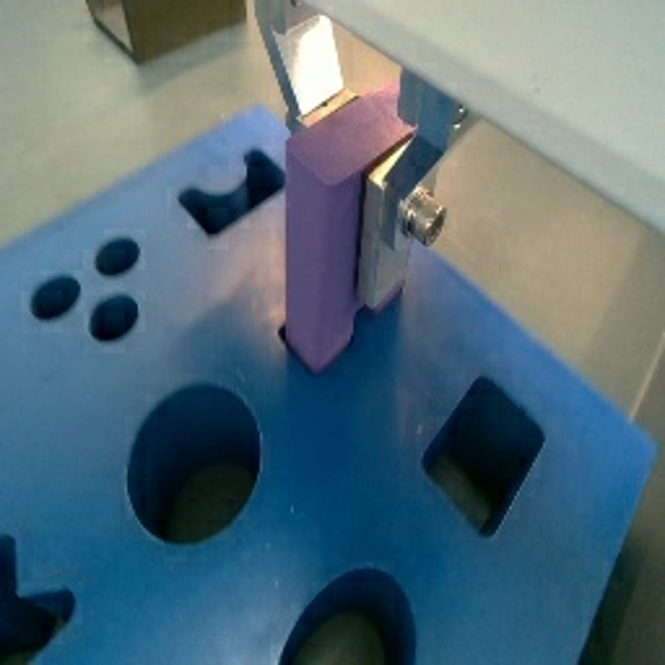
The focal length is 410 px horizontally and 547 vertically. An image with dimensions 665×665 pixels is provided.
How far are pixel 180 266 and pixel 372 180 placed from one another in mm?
97

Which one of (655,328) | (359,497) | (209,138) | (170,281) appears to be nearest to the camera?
(359,497)

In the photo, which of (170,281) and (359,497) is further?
(170,281)

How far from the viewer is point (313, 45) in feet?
0.394

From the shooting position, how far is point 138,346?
154mm

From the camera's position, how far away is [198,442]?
0.165 metres

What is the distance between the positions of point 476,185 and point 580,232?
7.4 centimetres

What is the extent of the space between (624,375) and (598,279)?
0.186ft

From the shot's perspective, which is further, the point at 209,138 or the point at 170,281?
the point at 209,138

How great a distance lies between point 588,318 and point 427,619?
19.5 cm

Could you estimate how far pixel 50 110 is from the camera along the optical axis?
0.311 m

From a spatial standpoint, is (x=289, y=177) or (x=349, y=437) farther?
(x=349, y=437)

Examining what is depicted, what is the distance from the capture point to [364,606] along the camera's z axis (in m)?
0.135

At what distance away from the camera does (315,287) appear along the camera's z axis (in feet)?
0.429

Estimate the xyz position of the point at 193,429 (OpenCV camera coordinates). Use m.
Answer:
(-0.052, 0.028, 0.161)

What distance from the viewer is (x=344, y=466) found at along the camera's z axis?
137mm

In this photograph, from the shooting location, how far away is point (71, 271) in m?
0.169

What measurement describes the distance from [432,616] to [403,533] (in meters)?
0.019

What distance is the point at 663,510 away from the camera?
0.609ft

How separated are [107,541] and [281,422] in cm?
5.9

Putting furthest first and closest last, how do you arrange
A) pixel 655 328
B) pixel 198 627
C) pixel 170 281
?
pixel 655 328 → pixel 170 281 → pixel 198 627

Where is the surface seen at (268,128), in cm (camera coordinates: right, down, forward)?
(-3.1, -8.7, 22.7)

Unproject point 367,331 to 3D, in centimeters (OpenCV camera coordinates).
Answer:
(1.7, -0.1, 16.5)
